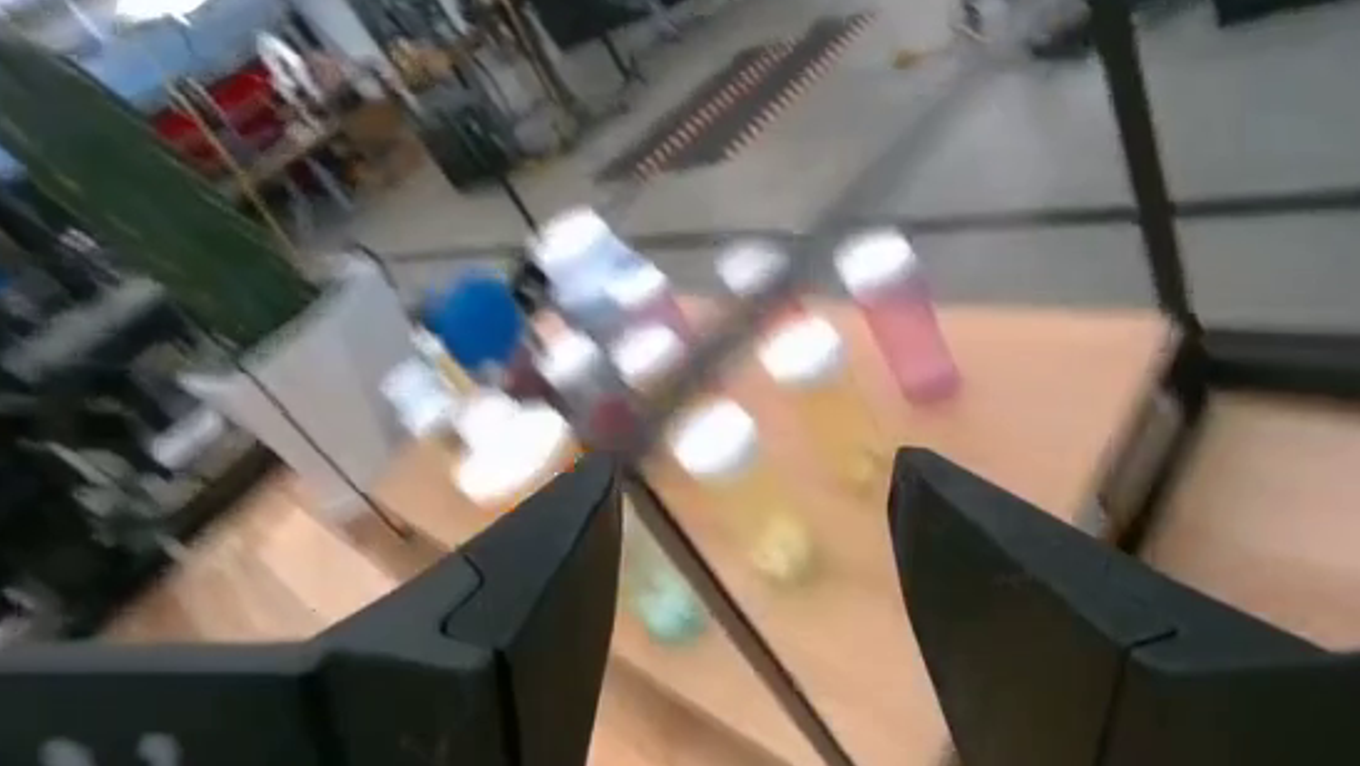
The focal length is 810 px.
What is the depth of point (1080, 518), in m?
0.243
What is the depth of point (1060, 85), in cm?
254.6
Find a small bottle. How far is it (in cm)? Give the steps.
Pixel: (876, 257)
Endpoints: (861, 233), (942, 396)
Apparent size = √((942 − 861)² + (396 − 233)²) = 182 px
True size ≈ 6.8 cm
Distance from the camera = focal length × true size ÷ apparent size = 810 × 6.8 ÷ 182 = 30.3 cm
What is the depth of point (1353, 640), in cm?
21.8
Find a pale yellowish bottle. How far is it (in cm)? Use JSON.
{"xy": [804, 346], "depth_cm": 26.8}
